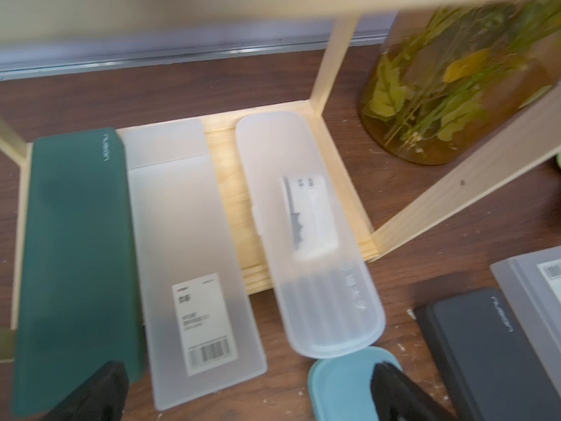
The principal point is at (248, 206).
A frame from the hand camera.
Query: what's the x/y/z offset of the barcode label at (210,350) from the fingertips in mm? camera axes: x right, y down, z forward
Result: (-26, 26, 64)
